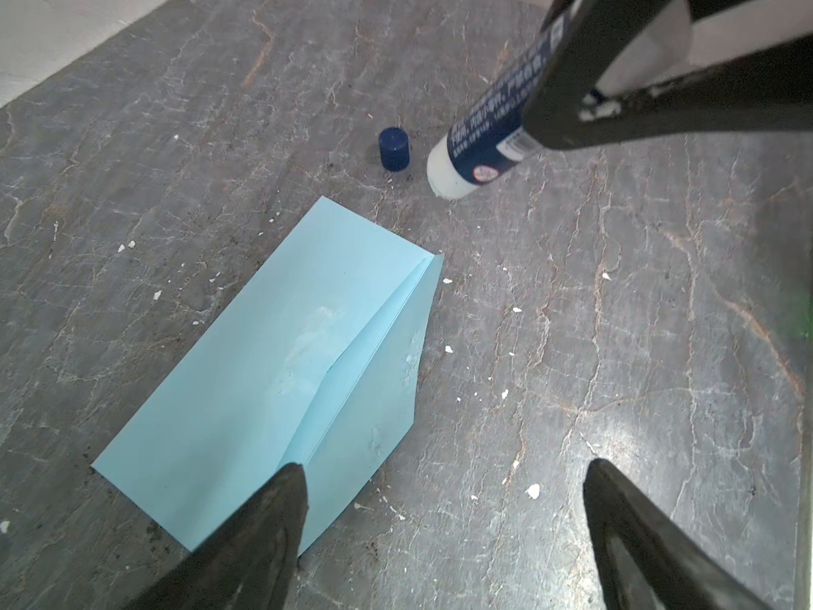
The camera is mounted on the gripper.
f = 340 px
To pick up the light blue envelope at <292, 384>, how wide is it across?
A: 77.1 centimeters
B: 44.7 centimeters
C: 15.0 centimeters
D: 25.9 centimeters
C
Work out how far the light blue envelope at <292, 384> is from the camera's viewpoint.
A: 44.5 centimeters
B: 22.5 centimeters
B
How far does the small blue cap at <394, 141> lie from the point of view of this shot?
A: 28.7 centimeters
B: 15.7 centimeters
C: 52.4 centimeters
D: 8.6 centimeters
A
